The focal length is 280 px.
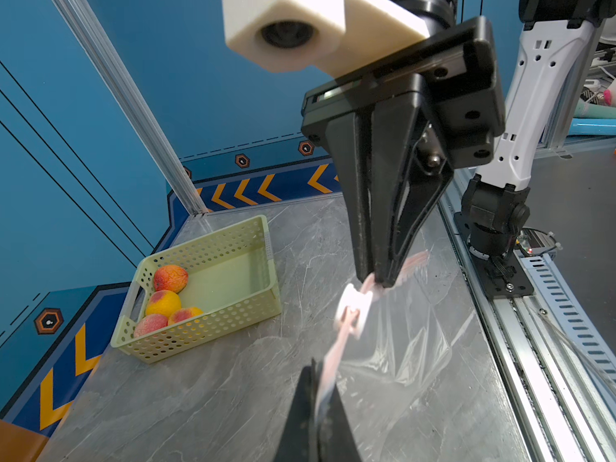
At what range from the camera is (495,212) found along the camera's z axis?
41.0 cm

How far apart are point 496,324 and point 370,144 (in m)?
0.41

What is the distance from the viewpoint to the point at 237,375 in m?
0.47

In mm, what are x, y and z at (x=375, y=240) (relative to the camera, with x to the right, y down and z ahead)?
(32, 4, 130)

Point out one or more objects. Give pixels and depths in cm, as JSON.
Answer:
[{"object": "pale green perforated basket", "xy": [230, 242], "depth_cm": 65.5}]

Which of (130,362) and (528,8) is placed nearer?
(528,8)

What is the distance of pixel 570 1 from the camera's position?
0.30 metres

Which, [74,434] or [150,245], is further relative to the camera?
[150,245]

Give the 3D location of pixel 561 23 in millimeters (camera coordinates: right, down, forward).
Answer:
(300, -230, 308)

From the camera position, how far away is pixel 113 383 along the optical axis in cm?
53.1

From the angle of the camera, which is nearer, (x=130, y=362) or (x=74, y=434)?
(x=74, y=434)

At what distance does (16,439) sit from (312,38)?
0.71 m

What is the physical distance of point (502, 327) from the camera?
16.40 inches

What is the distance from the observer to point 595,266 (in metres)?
0.43

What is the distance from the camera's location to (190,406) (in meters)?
0.46

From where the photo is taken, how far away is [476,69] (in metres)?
0.12

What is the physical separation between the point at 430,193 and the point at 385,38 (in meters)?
0.08

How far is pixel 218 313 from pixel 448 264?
422mm
